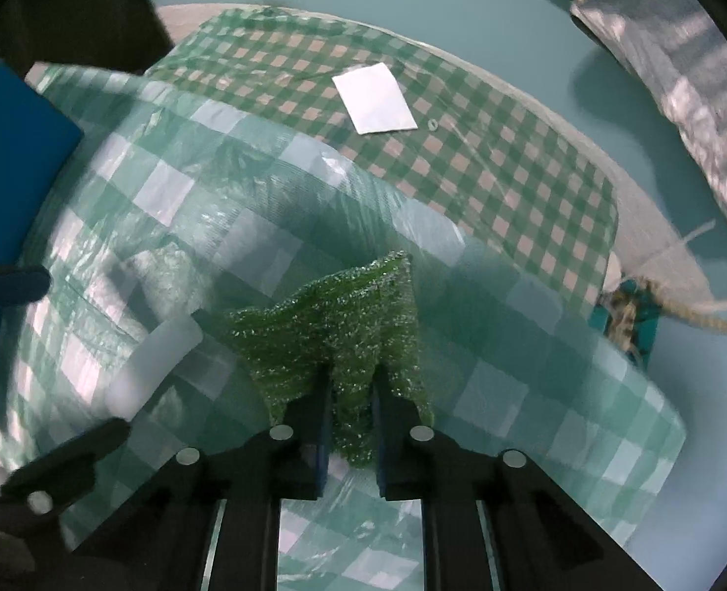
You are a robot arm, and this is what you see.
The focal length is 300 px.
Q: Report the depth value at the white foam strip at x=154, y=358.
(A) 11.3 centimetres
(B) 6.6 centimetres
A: (A) 11.3 centimetres
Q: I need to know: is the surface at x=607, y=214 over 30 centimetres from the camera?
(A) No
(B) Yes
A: (B) Yes
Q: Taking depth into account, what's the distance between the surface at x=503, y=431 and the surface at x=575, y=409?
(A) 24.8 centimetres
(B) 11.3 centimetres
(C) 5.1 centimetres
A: (C) 5.1 centimetres
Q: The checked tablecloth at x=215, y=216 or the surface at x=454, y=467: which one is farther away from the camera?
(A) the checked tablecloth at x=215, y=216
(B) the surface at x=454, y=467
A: (A) the checked tablecloth at x=215, y=216
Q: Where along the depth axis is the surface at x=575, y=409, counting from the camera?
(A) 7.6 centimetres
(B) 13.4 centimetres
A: (B) 13.4 centimetres
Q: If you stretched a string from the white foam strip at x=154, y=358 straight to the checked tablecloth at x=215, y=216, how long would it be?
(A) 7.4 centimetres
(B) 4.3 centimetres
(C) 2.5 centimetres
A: (A) 7.4 centimetres
